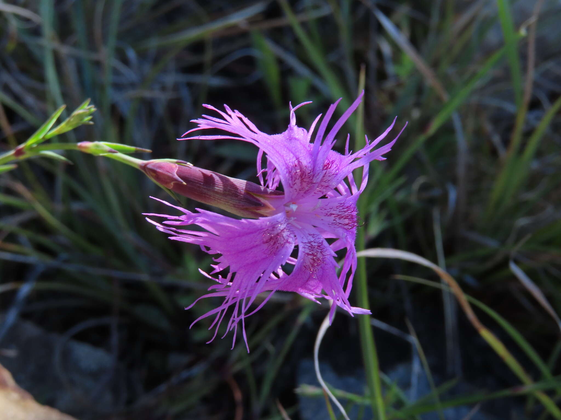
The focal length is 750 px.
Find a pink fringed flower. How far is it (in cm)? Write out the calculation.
Position in the image: (285, 217)
Opposite edges: (211, 340), (361, 94)
Size in pixels = √((361 − 211)² + (340 − 94)²) = 288 px
Real size ≈ 4.8 cm
Distance = focal length × real size / size in pixels = 750 × 4.8 / 288 = 12.5 cm
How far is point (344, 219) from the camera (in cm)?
12.9
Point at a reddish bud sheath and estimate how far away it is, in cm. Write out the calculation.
Position in the image: (214, 189)
Opposite edges: (141, 166), (275, 206)
Size in pixels = √((275 − 141)² + (206 − 166)²) = 140 px
Real size ≈ 2.3 cm
Distance = focal length × real size / size in pixels = 750 × 2.3 / 140 = 12.3 cm
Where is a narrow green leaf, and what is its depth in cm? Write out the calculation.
Position in the image: (73, 120)
Opposite edges: (44, 139), (95, 107)
Size in pixels = √((95 − 44)² + (139 − 107)²) = 60 px
Real size ≈ 1.1 cm
Distance = focal length × real size / size in pixels = 750 × 1.1 / 60 = 13.8 cm
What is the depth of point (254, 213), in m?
0.12
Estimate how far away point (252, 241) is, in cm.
11.9
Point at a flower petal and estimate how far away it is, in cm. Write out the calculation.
Position in the image: (238, 255)
Opposite edges: (172, 206), (276, 285)
Size in pixels = √((276 − 172)² + (285 − 206)²) = 131 px
Real size ≈ 2.1 cm
Distance = focal length × real size / size in pixels = 750 × 2.1 / 131 = 12.0 cm
